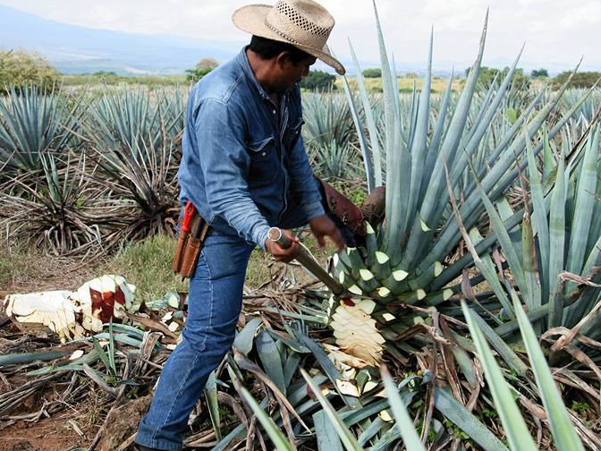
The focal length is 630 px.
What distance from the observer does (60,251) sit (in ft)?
18.4

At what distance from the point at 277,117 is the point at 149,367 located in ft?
4.51

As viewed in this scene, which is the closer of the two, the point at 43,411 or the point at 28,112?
the point at 43,411

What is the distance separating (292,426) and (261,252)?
110 inches

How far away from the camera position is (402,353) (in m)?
2.85

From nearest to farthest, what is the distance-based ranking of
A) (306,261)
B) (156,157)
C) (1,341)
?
(306,261) → (1,341) → (156,157)

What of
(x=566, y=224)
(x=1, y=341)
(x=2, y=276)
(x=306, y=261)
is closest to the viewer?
(x=306, y=261)

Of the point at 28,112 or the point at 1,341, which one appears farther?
the point at 28,112

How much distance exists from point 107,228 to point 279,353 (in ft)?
11.3

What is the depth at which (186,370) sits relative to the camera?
242 centimetres

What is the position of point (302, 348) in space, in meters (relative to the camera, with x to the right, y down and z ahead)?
(0.01, 0.56, 2.88)

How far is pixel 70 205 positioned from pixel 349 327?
12.4 feet

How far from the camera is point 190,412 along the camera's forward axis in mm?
2465

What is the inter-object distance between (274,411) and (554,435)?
187cm

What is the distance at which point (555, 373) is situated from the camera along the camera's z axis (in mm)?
2528

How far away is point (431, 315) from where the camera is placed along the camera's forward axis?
2670 millimetres

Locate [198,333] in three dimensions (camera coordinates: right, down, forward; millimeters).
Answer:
(-388, 409, 2420)

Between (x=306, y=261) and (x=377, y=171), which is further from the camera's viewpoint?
(x=377, y=171)

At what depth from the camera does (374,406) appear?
261 cm

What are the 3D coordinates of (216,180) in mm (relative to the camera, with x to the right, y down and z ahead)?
(-291, -158, 2216)

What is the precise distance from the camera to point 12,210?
237 inches

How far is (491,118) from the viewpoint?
8.75 feet

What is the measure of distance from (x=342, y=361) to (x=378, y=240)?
0.56 metres
